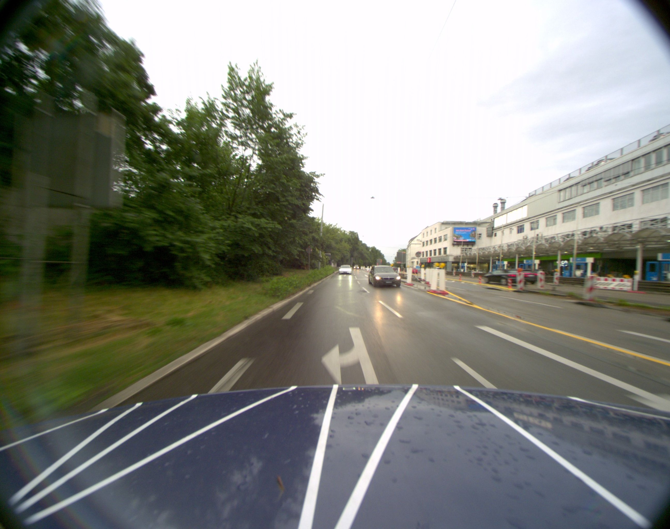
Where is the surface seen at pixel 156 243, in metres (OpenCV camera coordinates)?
(-5.29, -0.69, 6.92)

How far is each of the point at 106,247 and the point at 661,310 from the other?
63.3ft

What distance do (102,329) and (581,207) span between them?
5436cm

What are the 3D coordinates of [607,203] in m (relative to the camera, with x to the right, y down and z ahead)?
(37.20, -8.66, 32.28)

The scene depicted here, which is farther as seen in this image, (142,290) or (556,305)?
(556,305)

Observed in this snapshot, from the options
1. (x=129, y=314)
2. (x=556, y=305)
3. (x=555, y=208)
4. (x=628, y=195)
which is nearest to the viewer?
(x=129, y=314)

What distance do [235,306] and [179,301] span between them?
173cm

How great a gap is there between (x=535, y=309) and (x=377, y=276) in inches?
352

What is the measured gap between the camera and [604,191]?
32.9 meters

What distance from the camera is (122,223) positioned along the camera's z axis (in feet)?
21.1

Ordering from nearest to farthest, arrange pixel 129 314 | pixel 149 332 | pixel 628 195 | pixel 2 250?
pixel 149 332 → pixel 129 314 → pixel 2 250 → pixel 628 195

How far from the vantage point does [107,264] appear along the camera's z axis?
844 centimetres

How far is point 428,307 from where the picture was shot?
834cm

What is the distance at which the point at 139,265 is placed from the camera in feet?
25.5

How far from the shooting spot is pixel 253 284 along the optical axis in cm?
1426

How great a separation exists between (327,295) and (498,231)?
67082mm

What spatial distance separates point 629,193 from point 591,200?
11.7 feet

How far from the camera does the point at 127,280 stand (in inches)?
299

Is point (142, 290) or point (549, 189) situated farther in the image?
point (549, 189)

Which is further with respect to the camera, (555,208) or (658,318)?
(555,208)

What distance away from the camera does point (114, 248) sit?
23.1 feet

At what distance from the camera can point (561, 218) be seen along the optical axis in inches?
1599

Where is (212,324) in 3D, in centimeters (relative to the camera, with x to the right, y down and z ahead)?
(-303, 140, 573)
